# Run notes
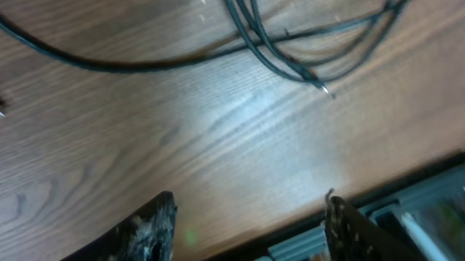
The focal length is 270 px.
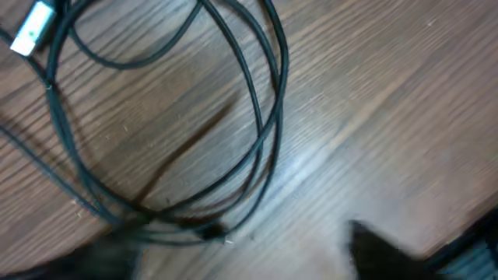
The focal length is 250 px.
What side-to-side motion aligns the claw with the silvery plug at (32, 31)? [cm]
Looks like 11.2cm to the left.
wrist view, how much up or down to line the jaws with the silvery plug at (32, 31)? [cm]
It's 6.6cm up.
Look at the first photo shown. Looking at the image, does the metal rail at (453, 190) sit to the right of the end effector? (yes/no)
yes
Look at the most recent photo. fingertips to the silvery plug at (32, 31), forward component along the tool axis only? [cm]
The silvery plug at (32, 31): 7.1cm.
